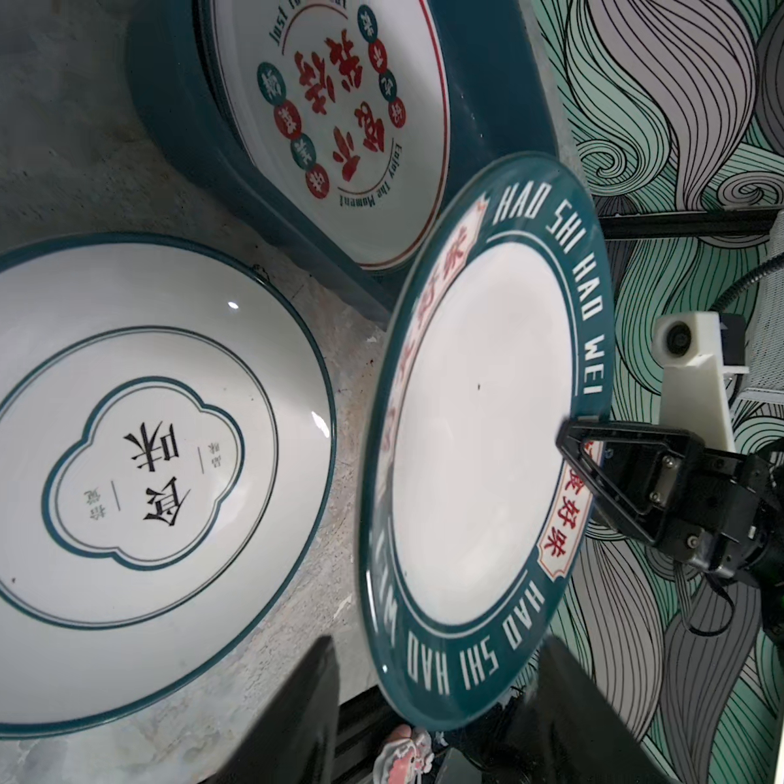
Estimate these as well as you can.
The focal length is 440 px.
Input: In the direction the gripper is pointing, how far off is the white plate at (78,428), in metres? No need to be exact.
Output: 0.10 metres
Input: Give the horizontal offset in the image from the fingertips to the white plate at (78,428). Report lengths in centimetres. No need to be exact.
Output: left 15 centimetres
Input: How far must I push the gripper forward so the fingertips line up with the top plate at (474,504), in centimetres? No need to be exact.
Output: 9 centimetres
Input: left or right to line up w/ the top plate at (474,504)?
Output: right
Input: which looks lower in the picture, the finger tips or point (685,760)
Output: point (685,760)
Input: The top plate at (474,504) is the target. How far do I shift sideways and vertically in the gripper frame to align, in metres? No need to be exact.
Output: right 0.02 metres, down 0.03 metres
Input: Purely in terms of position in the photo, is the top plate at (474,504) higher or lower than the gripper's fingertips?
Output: higher
